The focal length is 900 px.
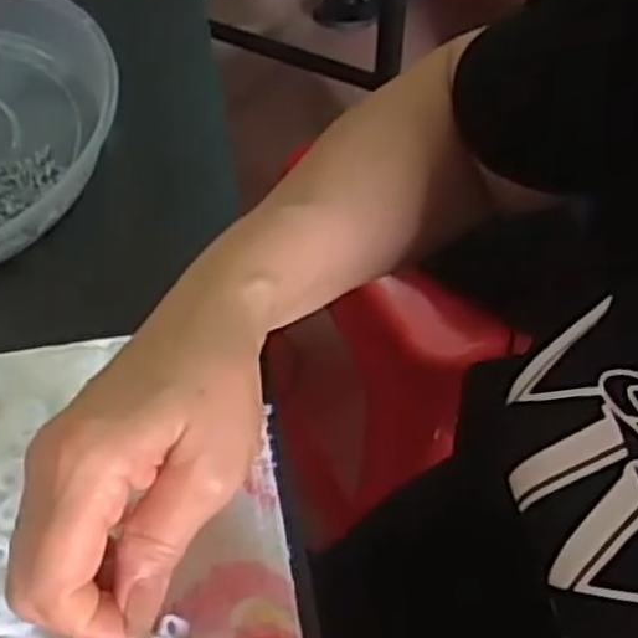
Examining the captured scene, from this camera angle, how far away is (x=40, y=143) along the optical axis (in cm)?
50.2

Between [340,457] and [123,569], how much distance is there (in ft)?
2.60

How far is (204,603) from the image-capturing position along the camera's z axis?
1.169 ft

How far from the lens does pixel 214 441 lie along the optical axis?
29.3 centimetres

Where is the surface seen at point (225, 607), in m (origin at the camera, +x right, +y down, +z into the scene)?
(-0.037, 0.112, 0.357)

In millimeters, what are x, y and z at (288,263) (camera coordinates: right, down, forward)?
(-12, -22, 349)

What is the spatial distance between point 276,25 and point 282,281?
1609 mm

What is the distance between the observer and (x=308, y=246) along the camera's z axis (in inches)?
14.14

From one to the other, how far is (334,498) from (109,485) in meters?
0.82

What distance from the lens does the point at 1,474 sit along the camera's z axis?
380mm

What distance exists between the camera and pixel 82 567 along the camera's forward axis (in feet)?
0.90

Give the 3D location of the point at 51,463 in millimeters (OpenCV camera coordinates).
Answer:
(-84, 45, 279)

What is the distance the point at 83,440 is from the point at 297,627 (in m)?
0.14

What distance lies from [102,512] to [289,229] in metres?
0.14

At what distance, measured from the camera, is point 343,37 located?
5.799ft

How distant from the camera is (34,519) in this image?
278 millimetres

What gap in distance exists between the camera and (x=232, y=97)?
174.2cm
